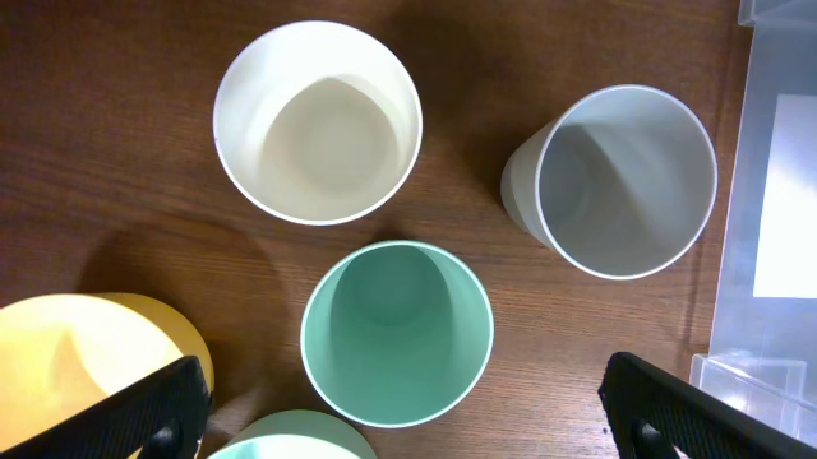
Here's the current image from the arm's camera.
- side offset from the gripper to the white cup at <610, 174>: Right by 11 centimetres.
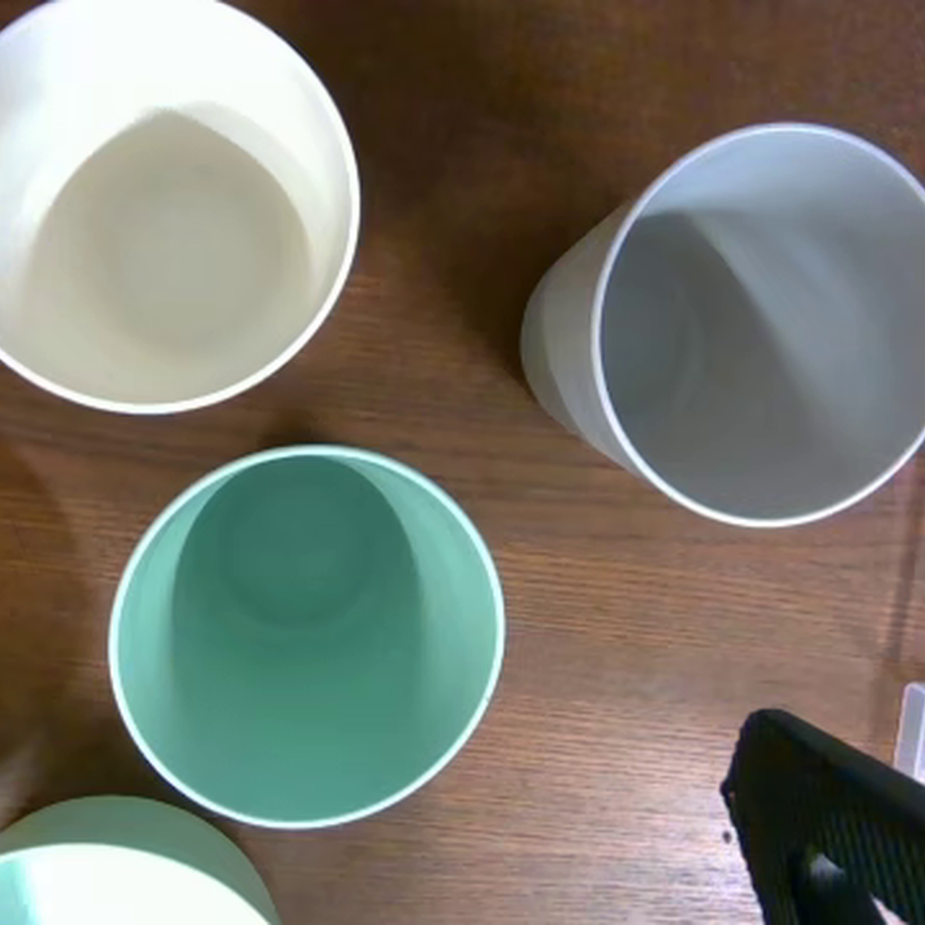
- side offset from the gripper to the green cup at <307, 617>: Left by 1 centimetre.
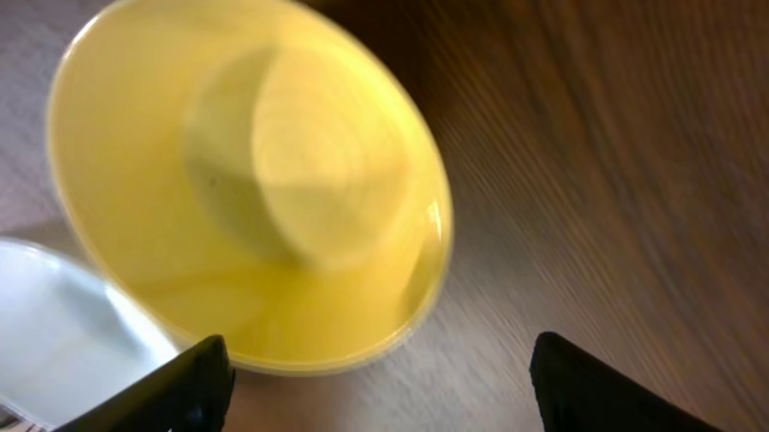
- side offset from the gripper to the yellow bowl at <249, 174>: Left by 5 centimetres.
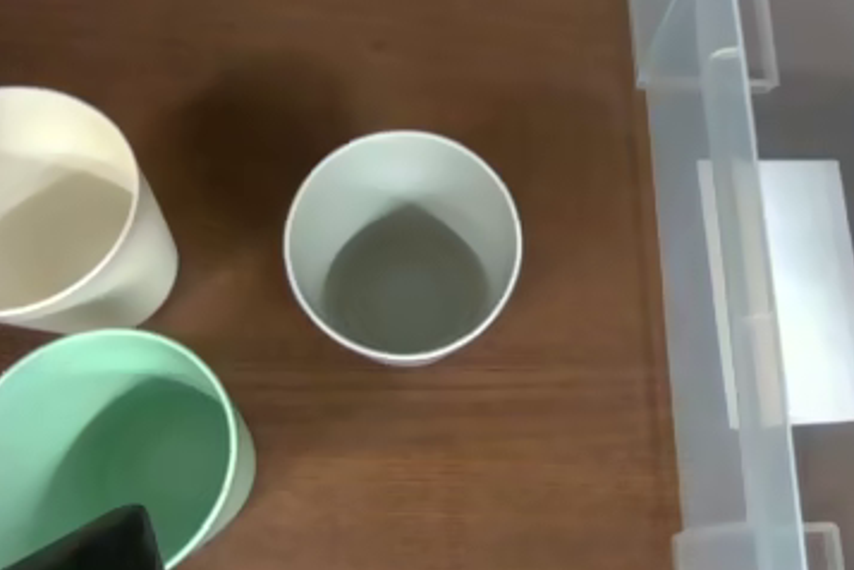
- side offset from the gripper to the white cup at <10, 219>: Left by 20 centimetres.
